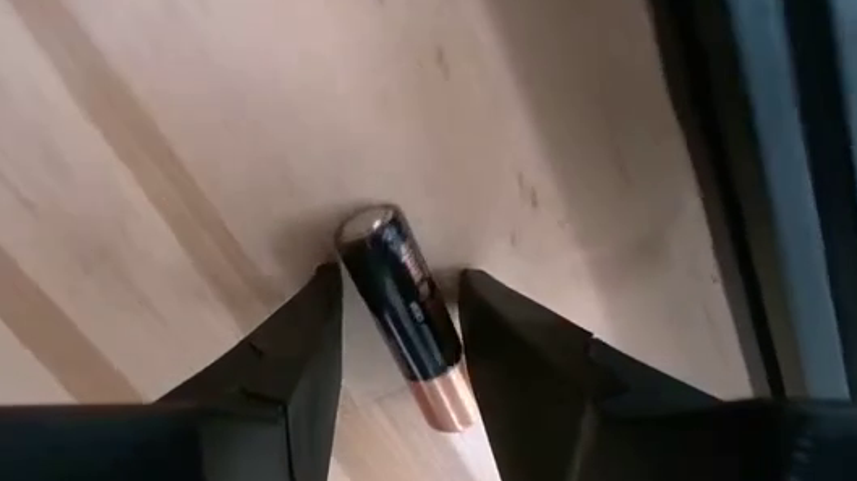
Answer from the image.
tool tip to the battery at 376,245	2.3 centimetres
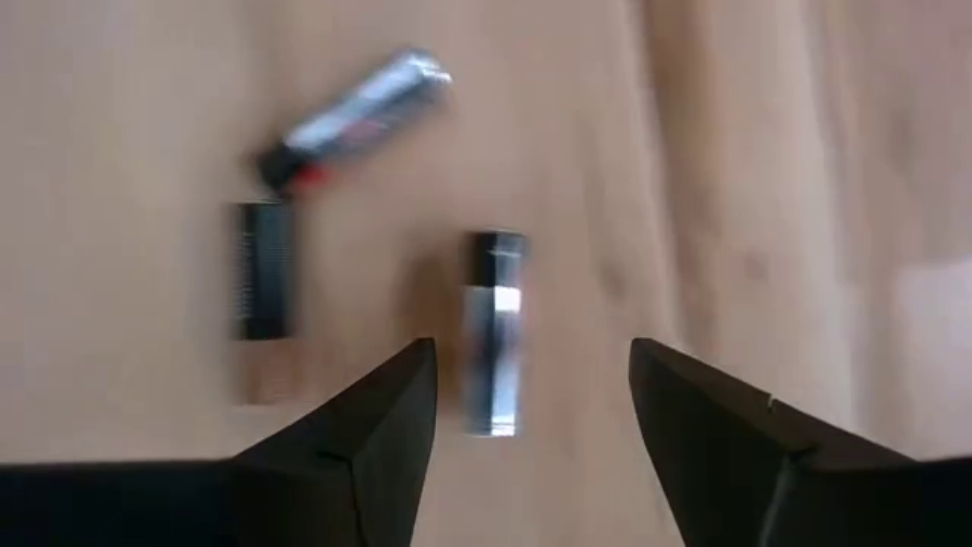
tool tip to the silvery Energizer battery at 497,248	2.9 centimetres
